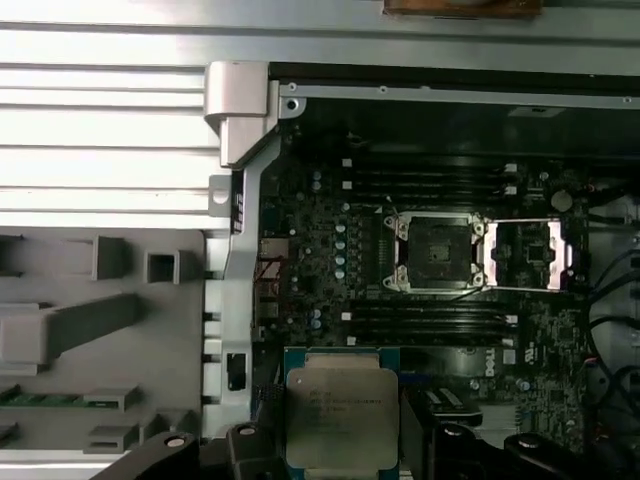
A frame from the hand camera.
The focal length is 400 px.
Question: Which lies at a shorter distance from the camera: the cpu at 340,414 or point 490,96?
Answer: The cpu at 340,414

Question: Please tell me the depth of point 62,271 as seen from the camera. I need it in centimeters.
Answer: 37.0 centimeters

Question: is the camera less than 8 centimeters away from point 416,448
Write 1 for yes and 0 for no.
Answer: 0

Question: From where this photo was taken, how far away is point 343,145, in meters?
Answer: 0.344 meters

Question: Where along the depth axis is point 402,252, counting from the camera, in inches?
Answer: 14.2 inches

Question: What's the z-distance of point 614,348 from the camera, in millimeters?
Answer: 381 millimeters

